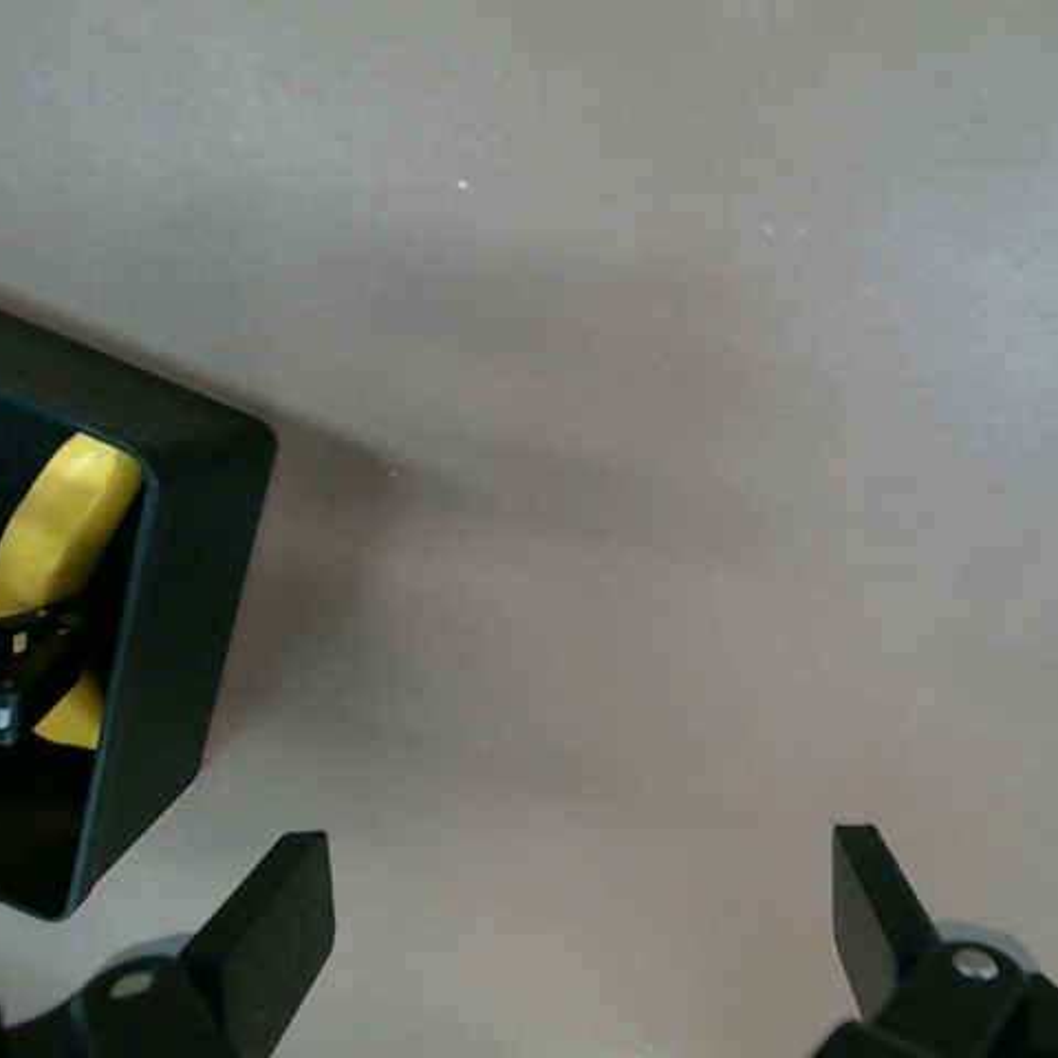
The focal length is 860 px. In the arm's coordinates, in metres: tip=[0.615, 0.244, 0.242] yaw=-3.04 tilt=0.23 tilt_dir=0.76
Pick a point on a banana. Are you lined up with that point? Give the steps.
Banana: pixel (62, 521)
Spot straight below the gripper: (708, 527)
Error right in the image ≈ -0.293 m
Error up in the image ≈ 0.009 m
Image right, in the arm's axes = (cos(yaw), sin(yaw)) = (cos(-3.04), sin(-3.04)) = (-0.995, -0.101)
Image up, in the arm's axes = (-sin(yaw), cos(yaw)) = (0.101, -0.995)
Move = error right · image right + error up · image up = -0.293 · (-0.995, -0.101) + 0.009 · (0.101, -0.995) = (0.292, 0.021) m
Goal = tip + move = (0.615, 0.244) + (0.292, 0.021) = (0.907, 0.265) m
Length of the move = √(0.292² + 0.021²) = 0.293 m
Lined up (within 0.02 m)? 0.293 ≥ 0.02, so no
